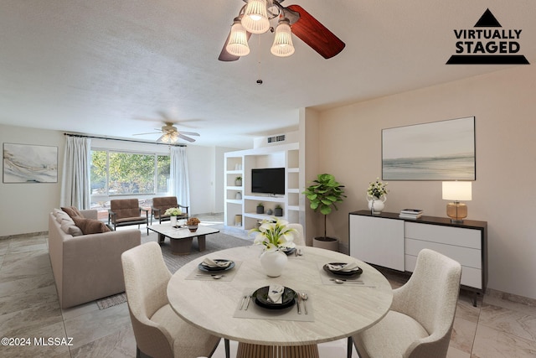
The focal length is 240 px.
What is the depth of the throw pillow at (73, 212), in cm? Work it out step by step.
Opposite edges: (60, 207), (83, 217)
Physical span: about 41.8 cm
Span in pixels = sqrt((83 - 60)^2 + (217 - 207)^2) = 25 px
Distance from the camera = focal length * physical span / span in pixels = 240 * 41.8 / 25 = 401.3 cm
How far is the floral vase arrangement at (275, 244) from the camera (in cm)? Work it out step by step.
Opposite edges: (273, 218), (273, 277)
Physical span: about 34.9 cm
Span in pixels = 277 - 218 = 59 px
Distance from the camera = focal length * physical span / span in pixels = 240 * 34.9 / 59 = 142.0 cm
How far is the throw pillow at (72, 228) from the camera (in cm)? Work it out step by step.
Opposite edges: (60, 224), (82, 233)
Physical span: about 25.8 cm
Span in pixels = sqrt((82 - 60)^2 + (233 - 224)^2) = 24 px
Distance from the camera = focal length * physical span / span in pixels = 240 * 25.8 / 24 = 258.0 cm
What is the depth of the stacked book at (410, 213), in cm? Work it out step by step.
Opposite edges: (399, 213), (422, 214)
Physical span: about 28.4 cm
Span in pixels = sqrt((422 - 399)^2 + (214 - 213)^2) = 23 px
Distance from the camera = focal length * physical span / span in pixels = 240 * 28.4 / 23 = 296.3 cm
